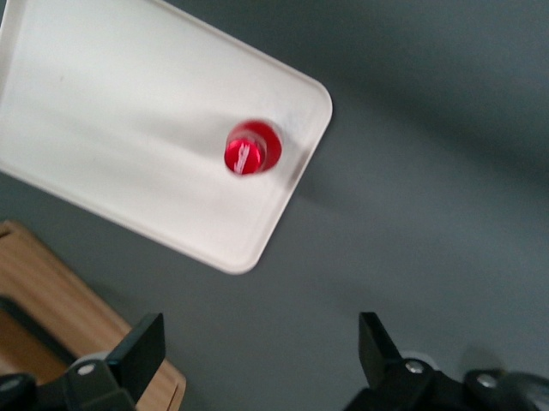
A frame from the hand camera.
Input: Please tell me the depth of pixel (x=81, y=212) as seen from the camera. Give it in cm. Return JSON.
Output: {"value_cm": 43.7}
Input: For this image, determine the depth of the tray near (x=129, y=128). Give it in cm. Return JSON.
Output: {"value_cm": 40.7}
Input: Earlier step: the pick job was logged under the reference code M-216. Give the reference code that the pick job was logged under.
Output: M-216
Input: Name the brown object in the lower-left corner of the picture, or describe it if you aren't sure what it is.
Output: It is a brown, wood-grained object with rounded corners and a dark slot, possibly a wooden board or tray.
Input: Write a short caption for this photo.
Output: A red-capped bottle stands on a white tray on a grey surface, with black gripper parts at the bottom edge.
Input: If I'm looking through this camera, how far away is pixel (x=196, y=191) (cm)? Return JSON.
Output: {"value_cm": 42.8}
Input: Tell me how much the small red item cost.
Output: The photo doesn't show what the red item cost, so I can't tell.
